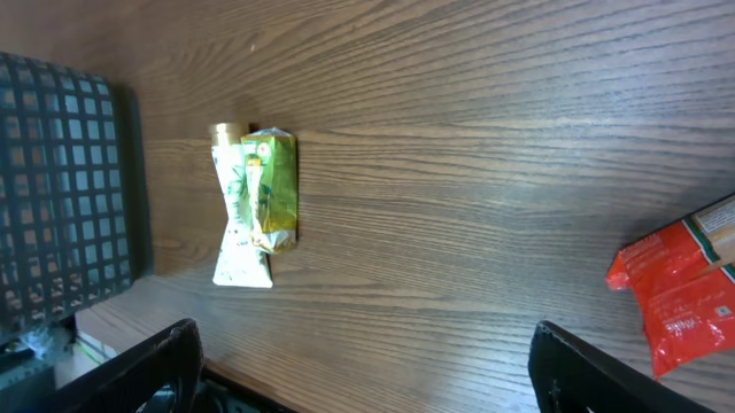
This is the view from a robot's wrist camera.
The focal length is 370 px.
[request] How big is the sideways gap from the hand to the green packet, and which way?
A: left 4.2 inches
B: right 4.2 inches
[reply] A: left 4.2 inches
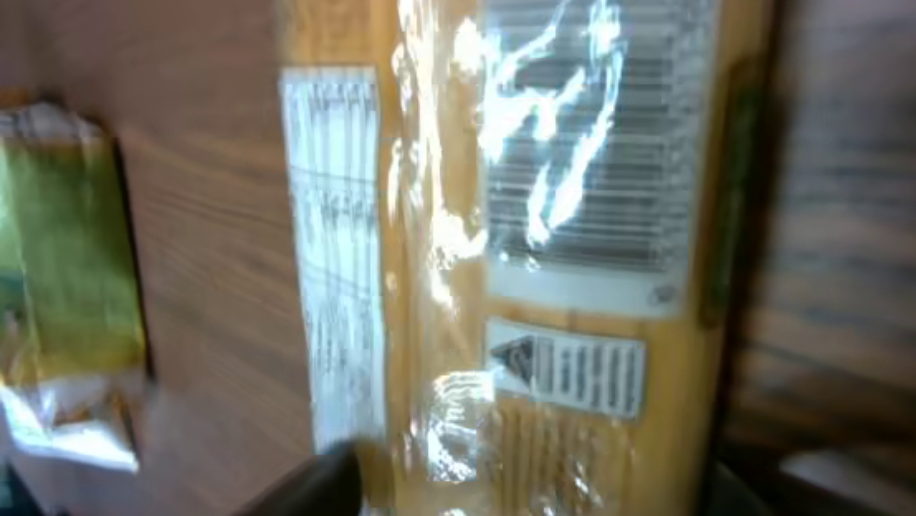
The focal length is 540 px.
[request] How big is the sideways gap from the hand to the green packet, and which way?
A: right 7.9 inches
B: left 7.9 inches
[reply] B: left 7.9 inches
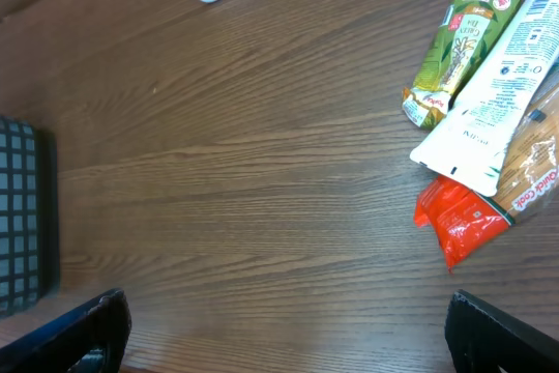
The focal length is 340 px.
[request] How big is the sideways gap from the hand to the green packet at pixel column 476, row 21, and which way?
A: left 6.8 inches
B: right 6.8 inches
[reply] B: right 6.8 inches
